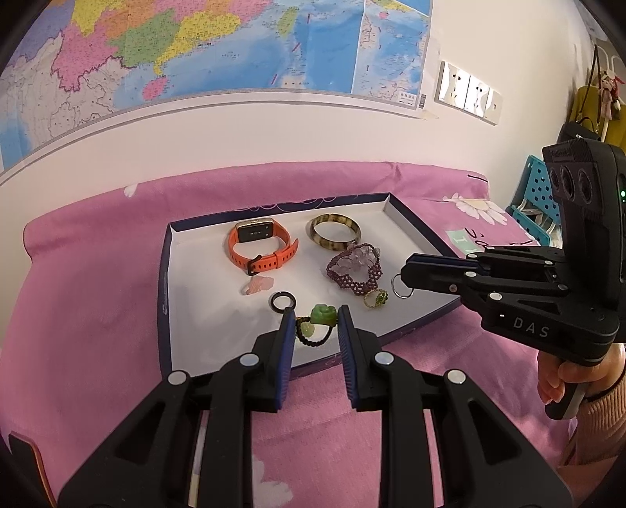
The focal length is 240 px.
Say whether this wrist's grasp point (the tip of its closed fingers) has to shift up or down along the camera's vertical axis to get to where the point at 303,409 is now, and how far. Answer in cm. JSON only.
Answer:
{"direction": "down", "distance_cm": 7.7}

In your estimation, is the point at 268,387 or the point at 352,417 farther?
the point at 352,417

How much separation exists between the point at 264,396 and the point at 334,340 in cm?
13.0

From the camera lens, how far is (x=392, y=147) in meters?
0.390

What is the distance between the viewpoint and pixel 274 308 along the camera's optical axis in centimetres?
20.2

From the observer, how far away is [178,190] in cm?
29.0

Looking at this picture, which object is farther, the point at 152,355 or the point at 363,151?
the point at 363,151

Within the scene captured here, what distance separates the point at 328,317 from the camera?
12.7 cm

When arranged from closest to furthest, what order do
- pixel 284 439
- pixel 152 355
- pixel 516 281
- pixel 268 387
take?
pixel 268 387
pixel 516 281
pixel 284 439
pixel 152 355

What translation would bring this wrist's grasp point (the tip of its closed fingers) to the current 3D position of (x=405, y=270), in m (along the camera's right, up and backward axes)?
(0.061, 0.023, -0.025)

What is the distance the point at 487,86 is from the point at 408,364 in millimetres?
602

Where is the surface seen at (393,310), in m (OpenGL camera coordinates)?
(0.075, -0.056, -0.218)

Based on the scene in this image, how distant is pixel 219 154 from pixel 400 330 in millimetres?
311

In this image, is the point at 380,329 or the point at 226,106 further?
the point at 226,106

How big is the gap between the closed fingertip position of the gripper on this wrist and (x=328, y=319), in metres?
0.008

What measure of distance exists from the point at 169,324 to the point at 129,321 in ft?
0.201

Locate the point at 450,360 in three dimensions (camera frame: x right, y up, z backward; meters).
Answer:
(0.124, -0.099, -0.179)

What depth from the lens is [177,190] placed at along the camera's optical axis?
0.289m

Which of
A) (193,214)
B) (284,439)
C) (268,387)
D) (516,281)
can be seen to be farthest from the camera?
(193,214)

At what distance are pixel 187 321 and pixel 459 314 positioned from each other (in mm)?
268

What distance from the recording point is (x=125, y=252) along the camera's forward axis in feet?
0.765

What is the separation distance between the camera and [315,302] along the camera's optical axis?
8.49 inches

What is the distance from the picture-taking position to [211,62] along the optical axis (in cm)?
21.0

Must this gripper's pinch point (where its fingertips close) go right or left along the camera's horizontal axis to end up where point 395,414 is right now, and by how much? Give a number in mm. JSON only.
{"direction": "right", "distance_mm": 23}

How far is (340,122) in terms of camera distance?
13.04 inches

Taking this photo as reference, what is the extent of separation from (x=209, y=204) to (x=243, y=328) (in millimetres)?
207

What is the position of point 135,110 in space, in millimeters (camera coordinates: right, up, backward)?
(-235, 187, -207)
